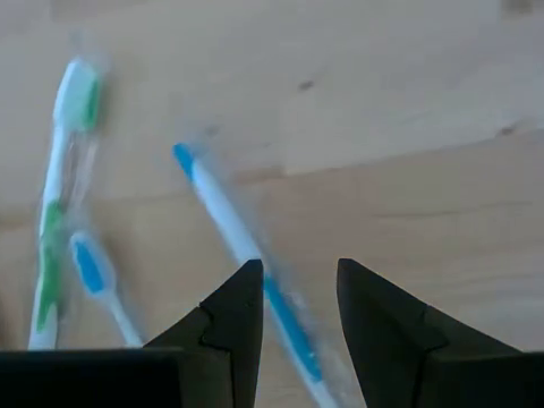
Please verify whether the lens is less than 7 centimeters from the point at (447, 36). True or false?
Answer: False.
Please verify whether the lens is less than 8 centimeters from the point at (115, 236). True or false?
Answer: False.
Please verify whether the lens is less than 11 centimeters from the point at (202, 130). True or false?
Answer: False.
Please verify whether the lens is less than 10 centimeters from the point at (394, 339). True or false?
Answer: True.
Please verify whether the lens is less than 31 centimeters from the point at (269, 348). True or false?
Answer: True.
Please verify whether the lens is less than 40 centimeters from the point at (91, 90). True or false?
Answer: True.
